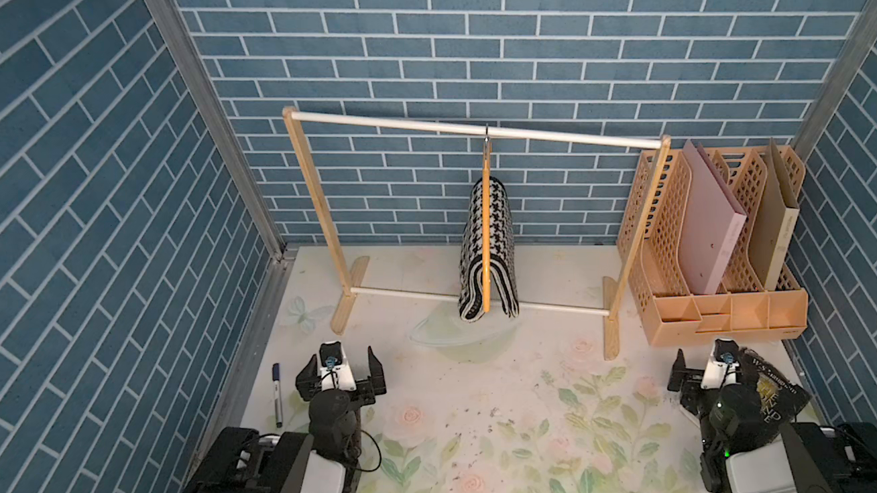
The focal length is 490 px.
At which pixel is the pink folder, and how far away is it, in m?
(714, 219), 0.890 m
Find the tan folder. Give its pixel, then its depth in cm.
(778, 210), 90.1 cm
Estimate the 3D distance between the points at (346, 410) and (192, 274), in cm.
46.9
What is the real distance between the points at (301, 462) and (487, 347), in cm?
57.6
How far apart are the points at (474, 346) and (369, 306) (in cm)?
26.6
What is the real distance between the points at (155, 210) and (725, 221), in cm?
98.3
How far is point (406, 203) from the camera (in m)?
1.180
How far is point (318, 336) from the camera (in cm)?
107.3
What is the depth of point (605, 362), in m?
1.029
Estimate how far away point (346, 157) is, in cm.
106.5
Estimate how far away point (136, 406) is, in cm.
77.8
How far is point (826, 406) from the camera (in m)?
1.000
